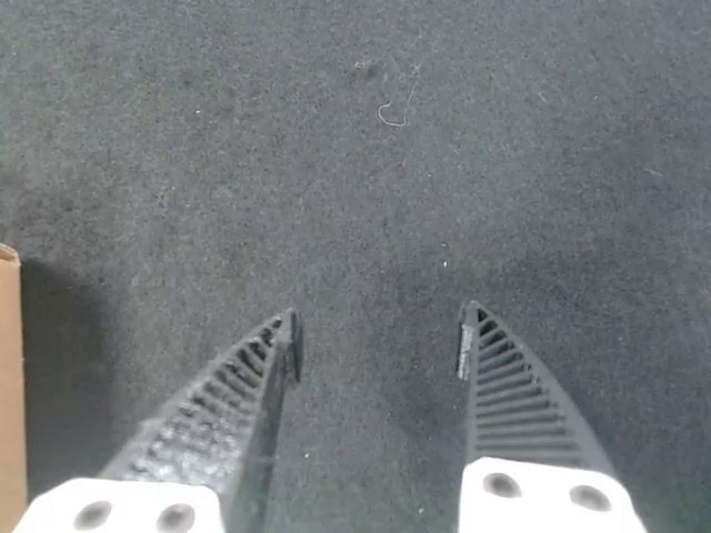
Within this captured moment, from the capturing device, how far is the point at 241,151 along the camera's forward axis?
18.4 centimetres

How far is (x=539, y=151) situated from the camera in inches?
6.97

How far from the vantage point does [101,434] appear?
0.162 metres

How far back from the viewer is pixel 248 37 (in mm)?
195

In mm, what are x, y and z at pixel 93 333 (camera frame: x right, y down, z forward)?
(-86, 25, 170)

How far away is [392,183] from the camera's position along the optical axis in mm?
177

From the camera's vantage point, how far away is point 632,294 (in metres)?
0.164

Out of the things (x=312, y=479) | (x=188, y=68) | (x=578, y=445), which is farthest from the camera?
(x=188, y=68)

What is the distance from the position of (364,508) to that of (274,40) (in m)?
0.168

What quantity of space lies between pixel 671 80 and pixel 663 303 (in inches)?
3.22

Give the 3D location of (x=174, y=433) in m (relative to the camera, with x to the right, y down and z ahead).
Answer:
(-0.031, 0.031, 0.090)

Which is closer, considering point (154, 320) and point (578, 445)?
point (578, 445)

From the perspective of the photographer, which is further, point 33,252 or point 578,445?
point 33,252

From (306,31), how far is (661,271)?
152mm

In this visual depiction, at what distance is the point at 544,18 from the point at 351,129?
3.33 inches

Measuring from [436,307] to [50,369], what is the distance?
5.10 inches

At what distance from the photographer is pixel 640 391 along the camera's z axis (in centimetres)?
15.6

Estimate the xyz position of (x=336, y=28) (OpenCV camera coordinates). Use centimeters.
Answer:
(-0.5, -8.9, 19.4)

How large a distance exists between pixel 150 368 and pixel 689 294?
0.176 m

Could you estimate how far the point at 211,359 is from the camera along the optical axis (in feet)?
0.543

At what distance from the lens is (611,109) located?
0.588ft

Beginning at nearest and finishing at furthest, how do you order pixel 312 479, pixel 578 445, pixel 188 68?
pixel 578 445 → pixel 312 479 → pixel 188 68
